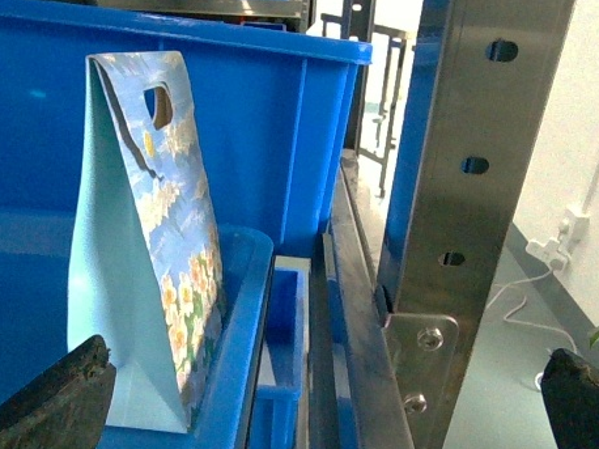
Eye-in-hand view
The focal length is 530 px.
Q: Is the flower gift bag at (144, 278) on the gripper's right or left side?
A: left
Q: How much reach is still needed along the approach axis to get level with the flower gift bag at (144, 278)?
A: 90 millimeters
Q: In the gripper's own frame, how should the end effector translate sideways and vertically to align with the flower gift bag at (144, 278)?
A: 63 millimeters to the left, then 46 millimeters down
